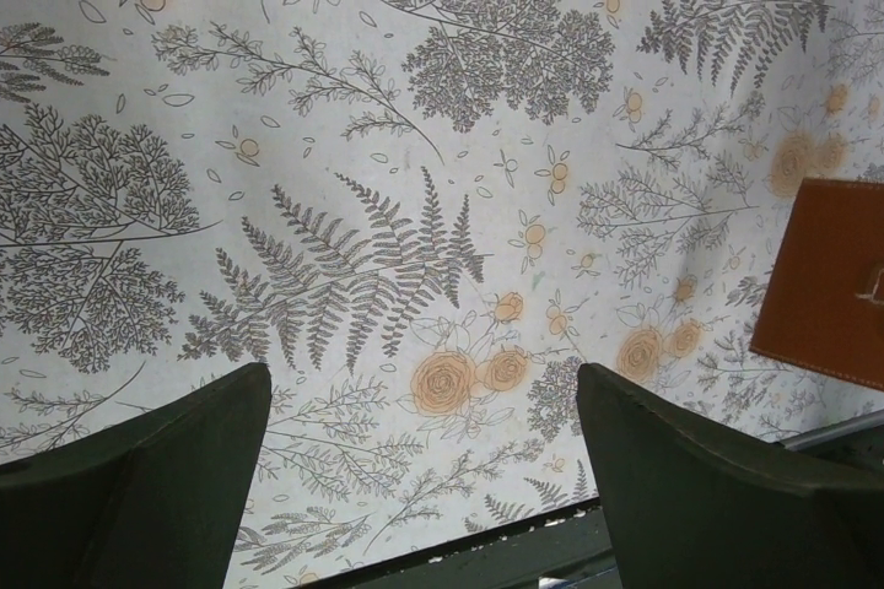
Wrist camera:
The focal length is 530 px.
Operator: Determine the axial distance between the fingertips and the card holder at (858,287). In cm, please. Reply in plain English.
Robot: Still 9.4 centimetres.
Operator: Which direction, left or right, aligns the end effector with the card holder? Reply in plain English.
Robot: right
